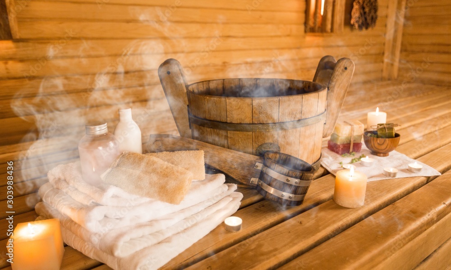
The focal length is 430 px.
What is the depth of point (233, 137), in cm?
100.2
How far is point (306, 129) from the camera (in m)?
1.02
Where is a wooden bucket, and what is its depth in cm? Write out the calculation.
Pixel: (260, 109)
Edges: (170, 107), (339, 110)
Apparent span = sqrt((339 - 170)**2 + (110 - 107)**2) = 169 px
True span ~ 41.2 cm
Distance = focal length * true span / apparent span = 430 * 41.2 / 169 = 104.8 cm
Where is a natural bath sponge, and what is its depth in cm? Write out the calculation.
Pixel: (149, 177)
Edges: (108, 168), (189, 187)
Apparent span = sqrt((189 - 108)**2 + (187 - 168)**2) = 83 px
True span ~ 16.3 cm
Distance = focal length * true span / apparent span = 430 * 16.3 / 83 = 84.4 cm
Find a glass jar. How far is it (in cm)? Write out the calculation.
Pixel: (97, 152)
Edges: (91, 184), (102, 123)
Apparent span = sqrt((102 - 91)**2 + (184 - 123)**2) = 62 px
True span ~ 12.7 cm
Distance = focal length * true span / apparent span = 430 * 12.7 / 62 = 88.1 cm
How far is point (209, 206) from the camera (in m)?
0.90
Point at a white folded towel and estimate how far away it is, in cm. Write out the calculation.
Pixel: (139, 230)
Edges: (38, 214), (230, 200)
Apparent span = sqrt((230 - 38)**2 + (214 - 200)**2) = 193 px
True span ~ 36.1 cm
Distance = focal length * true span / apparent span = 430 * 36.1 / 193 = 80.4 cm
